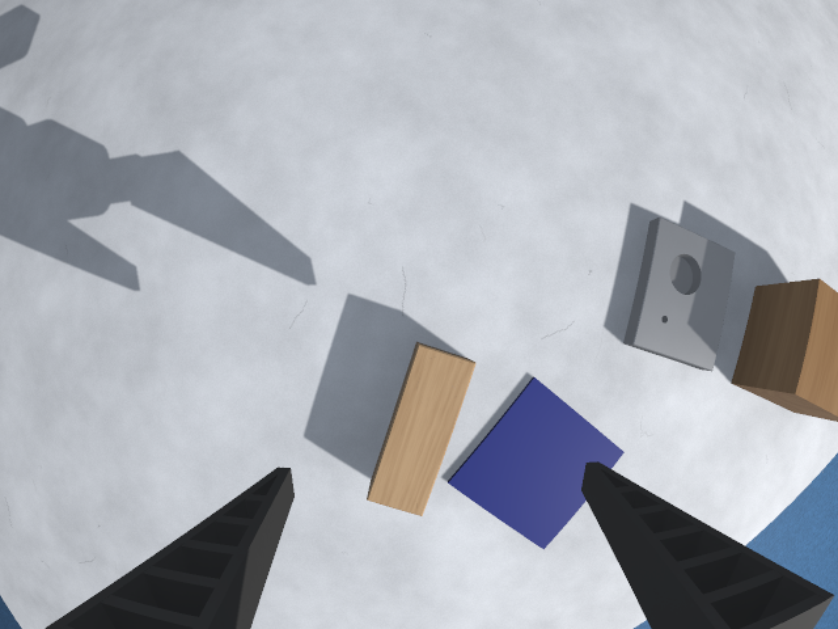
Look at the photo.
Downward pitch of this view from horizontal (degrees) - 88 degrees
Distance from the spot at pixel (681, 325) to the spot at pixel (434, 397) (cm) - 15 centimeters
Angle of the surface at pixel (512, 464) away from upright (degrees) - 90 degrees
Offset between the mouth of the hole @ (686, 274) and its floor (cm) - 1 centimeter
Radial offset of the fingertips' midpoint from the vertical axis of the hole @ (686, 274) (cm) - 17 centimeters
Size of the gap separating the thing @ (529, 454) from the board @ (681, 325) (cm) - 5 centimeters
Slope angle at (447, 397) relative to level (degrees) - 0 degrees
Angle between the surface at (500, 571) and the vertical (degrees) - 90 degrees
